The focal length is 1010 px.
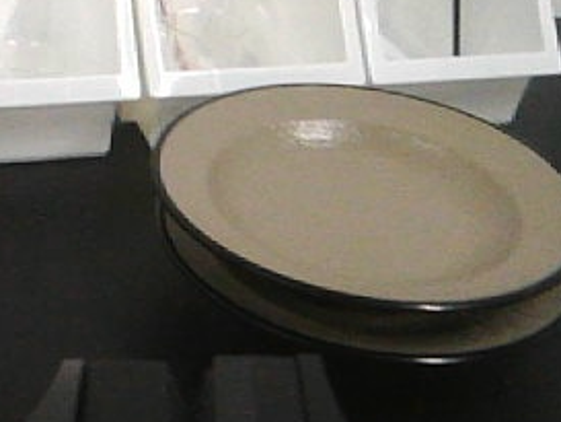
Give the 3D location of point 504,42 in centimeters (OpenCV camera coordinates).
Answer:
(16.9, -12.8, 78.3)

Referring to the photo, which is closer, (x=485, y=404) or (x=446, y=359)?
(x=446, y=359)

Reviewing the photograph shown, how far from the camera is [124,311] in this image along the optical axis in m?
0.532

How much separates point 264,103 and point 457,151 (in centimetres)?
11.6

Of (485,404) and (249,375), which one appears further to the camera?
(485,404)

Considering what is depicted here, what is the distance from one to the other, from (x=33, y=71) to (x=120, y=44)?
0.453 ft

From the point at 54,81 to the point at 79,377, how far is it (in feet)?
1.690

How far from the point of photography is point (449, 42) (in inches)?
32.45

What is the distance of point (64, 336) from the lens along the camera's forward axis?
50.6 centimetres

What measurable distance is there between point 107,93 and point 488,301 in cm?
27.7

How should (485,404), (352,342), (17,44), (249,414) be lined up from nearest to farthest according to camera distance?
1. (249,414)
2. (352,342)
3. (485,404)
4. (17,44)

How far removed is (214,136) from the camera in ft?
1.875

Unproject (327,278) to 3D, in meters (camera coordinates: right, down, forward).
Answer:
(0.021, 0.031, 0.464)

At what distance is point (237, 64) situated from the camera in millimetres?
779

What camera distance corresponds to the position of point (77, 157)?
2.158 ft

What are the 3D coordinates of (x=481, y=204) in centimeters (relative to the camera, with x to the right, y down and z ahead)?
(11.0, -0.4, 56.8)

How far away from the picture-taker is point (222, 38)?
0.793 m

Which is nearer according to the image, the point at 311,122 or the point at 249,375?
the point at 249,375

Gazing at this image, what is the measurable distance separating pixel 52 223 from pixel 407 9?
0.397m

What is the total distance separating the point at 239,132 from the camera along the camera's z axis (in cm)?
58.3

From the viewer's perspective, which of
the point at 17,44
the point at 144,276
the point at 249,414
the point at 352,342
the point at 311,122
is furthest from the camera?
the point at 17,44

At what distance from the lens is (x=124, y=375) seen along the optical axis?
0.114m

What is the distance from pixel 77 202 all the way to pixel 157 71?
9.8cm
